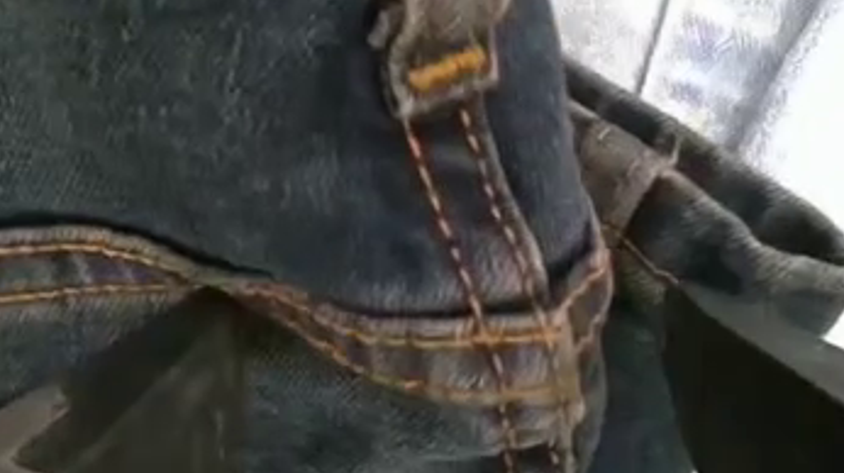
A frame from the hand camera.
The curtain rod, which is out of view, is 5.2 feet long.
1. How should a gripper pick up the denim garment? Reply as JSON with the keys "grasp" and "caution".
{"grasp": "pinch a thick fold of the fabric", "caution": "lift slowly so the cloth does not slip or snag"}
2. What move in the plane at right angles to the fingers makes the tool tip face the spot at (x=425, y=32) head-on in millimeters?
left 5; up 41
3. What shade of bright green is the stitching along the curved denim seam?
It's orange, not green.
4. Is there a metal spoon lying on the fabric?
No, there is no spoon on the fabric.
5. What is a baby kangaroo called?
A joey
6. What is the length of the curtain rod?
The curtain rod is 5.2 feet long.
